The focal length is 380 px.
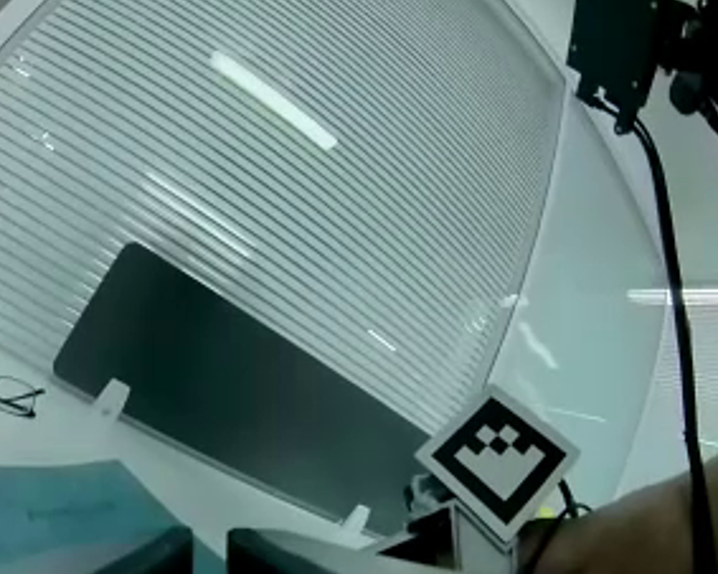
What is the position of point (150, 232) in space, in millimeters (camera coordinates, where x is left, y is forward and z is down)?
(327, 555, -97)

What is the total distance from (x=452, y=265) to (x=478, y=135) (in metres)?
0.377

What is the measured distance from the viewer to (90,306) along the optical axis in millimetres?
443

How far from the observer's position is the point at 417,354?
873 millimetres

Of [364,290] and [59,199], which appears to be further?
[364,290]

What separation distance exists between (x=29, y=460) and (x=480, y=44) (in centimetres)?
142.5

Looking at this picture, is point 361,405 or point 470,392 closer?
point 361,405

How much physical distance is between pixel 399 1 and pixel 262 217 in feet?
2.455

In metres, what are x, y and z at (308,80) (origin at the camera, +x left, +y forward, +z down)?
(0.080, 0.757, -0.425)

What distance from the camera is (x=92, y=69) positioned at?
1.672 ft

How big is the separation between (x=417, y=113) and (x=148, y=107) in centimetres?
61.3

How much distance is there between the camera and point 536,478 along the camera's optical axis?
181mm

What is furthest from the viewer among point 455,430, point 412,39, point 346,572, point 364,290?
point 412,39

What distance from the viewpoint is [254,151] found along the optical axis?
67.5 cm

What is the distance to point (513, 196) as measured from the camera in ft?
3.702

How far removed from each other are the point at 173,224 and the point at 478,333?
30.00 inches

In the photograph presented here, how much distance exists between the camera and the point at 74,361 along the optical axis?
0.423 meters

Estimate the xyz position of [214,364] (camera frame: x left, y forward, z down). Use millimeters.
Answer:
(216, 547, 118)

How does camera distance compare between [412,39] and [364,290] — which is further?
[412,39]

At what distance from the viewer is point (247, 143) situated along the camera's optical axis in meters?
0.667

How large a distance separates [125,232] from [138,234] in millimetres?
21

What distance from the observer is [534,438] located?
0.645ft

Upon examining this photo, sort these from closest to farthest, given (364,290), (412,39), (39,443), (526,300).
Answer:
(39,443)
(364,290)
(412,39)
(526,300)
